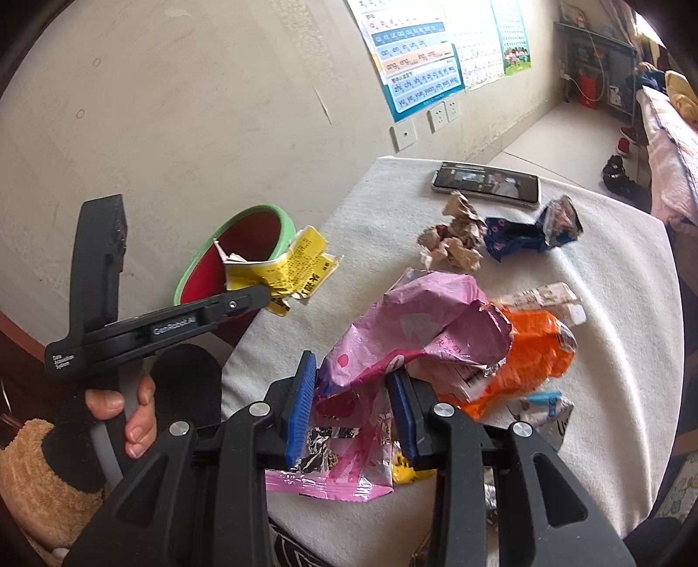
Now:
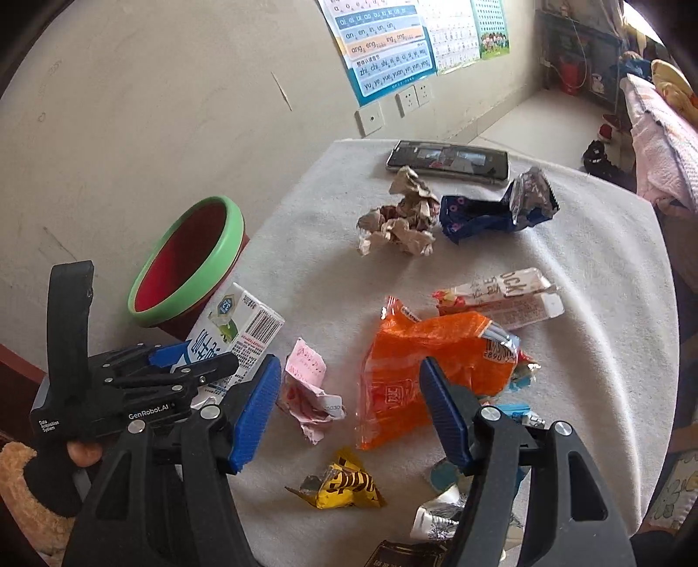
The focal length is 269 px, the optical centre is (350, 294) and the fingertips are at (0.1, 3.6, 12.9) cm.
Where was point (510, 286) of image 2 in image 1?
[544, 298]
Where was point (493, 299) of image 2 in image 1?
[531, 308]
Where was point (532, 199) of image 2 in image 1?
[561, 222]
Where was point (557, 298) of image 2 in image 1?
[581, 309]
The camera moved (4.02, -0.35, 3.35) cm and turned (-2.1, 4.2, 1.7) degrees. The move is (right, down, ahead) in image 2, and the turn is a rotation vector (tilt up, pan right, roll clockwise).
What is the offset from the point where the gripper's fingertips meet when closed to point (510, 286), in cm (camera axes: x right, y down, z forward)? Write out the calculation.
In image 1: (544, 298)
Lens distortion: too large to triangulate
Estimated depth ≈ 16.8 cm
Right of the camera ≈ 11.5 cm
Down from the camera ≈ -0.5 cm
Offset = (right, down, depth) - fingertips = (11.5, -0.5, 16.8) - (0.1, 3.6, 12.9) = (11.4, -4.1, 3.9) cm
Would the fingertips close on that exact spot? no
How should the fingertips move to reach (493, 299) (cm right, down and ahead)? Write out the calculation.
In image 1: (531, 308)
Lens distortion: too large to triangulate
Estimated depth ≈ 17.0 cm
Right of the camera ≈ 10.1 cm
Down from the camera ≈ 0.4 cm
Offset = (right, down, depth) - fingertips = (10.1, 0.4, 17.0) - (0.1, 3.6, 12.9) = (10.0, -3.2, 4.1) cm
Would the fingertips close on that exact spot? no
